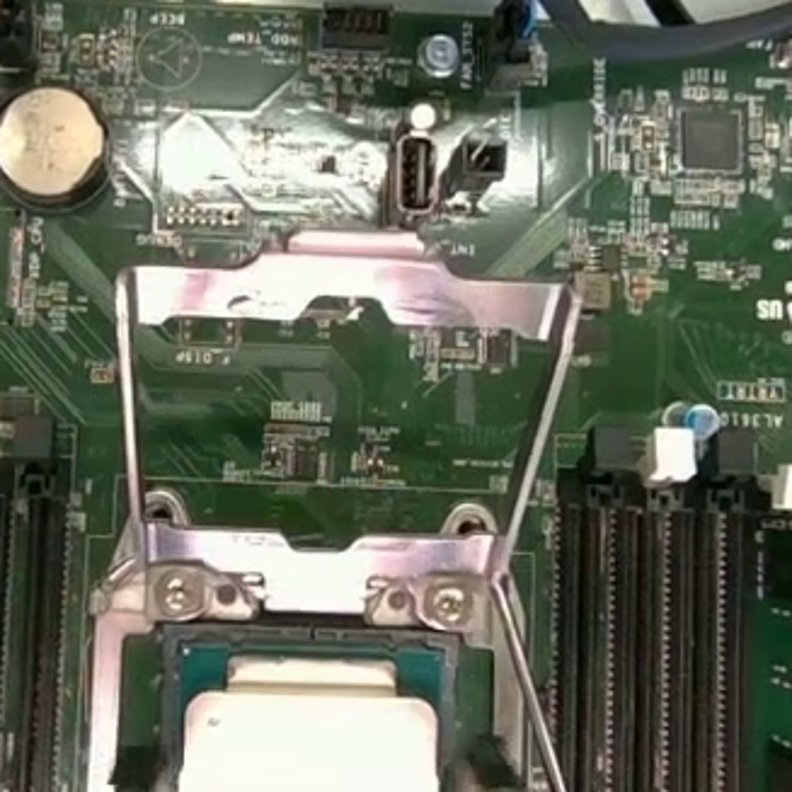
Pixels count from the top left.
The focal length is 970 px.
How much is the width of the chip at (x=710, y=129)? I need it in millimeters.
12
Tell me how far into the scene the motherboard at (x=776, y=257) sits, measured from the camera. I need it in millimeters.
178
